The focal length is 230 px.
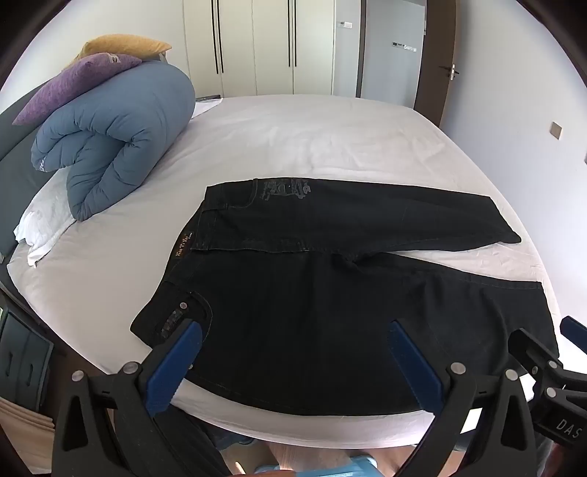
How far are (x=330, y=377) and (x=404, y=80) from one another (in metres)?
3.295

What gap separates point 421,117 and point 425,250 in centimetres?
111.2

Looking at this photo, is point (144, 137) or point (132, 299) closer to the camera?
point (132, 299)

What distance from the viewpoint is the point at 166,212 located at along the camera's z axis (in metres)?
0.457

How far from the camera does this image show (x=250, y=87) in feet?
6.115

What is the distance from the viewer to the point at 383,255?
1.102ft

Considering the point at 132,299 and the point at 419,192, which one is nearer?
the point at 132,299

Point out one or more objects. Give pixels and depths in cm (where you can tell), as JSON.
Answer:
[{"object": "white bed", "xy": [294, 139], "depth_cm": 67.3}, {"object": "rolled blue duvet", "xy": [114, 139]}]

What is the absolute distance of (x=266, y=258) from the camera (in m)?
0.335

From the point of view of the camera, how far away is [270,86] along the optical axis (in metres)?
1.843

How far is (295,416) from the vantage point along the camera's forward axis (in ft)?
0.679

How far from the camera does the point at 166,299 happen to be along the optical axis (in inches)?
11.33

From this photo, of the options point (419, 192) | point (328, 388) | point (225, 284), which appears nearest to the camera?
point (328, 388)

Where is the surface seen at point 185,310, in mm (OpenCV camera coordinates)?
(-145, 79, 278)

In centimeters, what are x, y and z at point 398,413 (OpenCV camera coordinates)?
(12.8, 18.9, 19.2)

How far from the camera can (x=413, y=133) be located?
758 mm

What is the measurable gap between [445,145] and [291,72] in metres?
1.826

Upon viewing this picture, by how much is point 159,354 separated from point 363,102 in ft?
4.770
